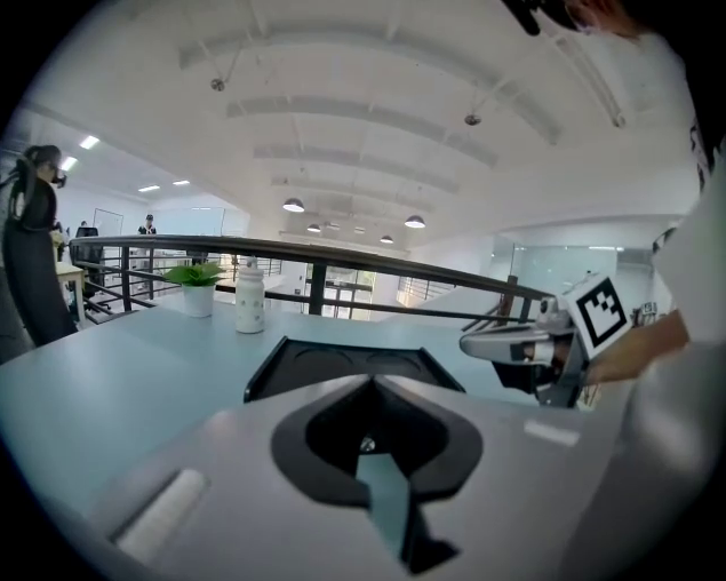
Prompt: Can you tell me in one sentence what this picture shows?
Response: A fisheye view of a pale blue table with a tray, a small potted plant and a bottle on it, beside a dark railing in a bright, high-ceilinged indoor space with people around.

Prompt: Which has the lower depth value, pixel (x=468, y=168) or pixel (x=397, y=267)?
Response: Pixel (x=397, y=267).

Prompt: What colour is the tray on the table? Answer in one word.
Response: Black

Prompt: Please compare the box located at (x=350, y=366) and pixel (x=242, y=309) and say which is nearer to the camera.
Response: The box located at (x=350, y=366).

Prompt: Looking at this photo, what's the depth of pixel (x=366, y=334) (cm)?
Response: About 54.6 cm.

Prompt: Depth comparison between pixel (x=236, y=377) and pixel (x=512, y=261): which is farther?
Response: Pixel (x=512, y=261).

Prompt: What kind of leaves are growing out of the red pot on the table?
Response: Green leaves, but the pot is white.

